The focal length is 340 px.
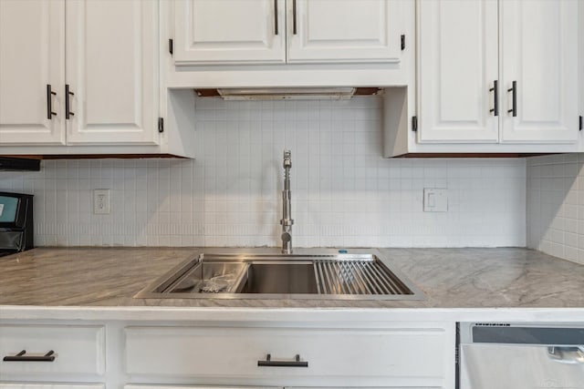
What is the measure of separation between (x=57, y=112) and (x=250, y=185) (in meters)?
0.79

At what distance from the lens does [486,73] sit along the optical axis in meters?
1.19

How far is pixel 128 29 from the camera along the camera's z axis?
47.9 inches

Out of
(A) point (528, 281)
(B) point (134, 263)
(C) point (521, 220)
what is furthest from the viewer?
(C) point (521, 220)

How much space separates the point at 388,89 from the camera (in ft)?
4.77

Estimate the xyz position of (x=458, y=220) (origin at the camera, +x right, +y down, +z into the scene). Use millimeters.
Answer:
(765, 122, 1552)

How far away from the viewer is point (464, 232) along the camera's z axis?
1552 mm

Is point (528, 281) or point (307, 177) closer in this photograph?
point (528, 281)

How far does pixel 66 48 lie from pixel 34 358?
103 centimetres

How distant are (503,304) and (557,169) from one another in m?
0.80

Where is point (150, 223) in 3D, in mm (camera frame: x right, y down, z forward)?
(-662, 136, 1576)

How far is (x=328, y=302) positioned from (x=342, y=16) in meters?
0.97

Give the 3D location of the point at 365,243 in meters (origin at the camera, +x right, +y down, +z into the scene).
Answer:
(0.34, 0.23, 1.56)

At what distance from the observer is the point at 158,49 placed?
1.23 metres

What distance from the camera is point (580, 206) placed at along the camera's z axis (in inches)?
49.1

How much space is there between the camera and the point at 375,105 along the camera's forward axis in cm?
154

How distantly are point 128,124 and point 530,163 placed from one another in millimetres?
1689

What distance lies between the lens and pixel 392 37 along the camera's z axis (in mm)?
1197

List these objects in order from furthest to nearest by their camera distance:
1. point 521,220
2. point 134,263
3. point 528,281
point 521,220 → point 134,263 → point 528,281

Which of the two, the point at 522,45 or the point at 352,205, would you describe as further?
the point at 352,205

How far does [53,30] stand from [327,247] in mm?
1373

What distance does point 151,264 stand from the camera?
129cm

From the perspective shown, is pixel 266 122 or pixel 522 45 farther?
pixel 266 122
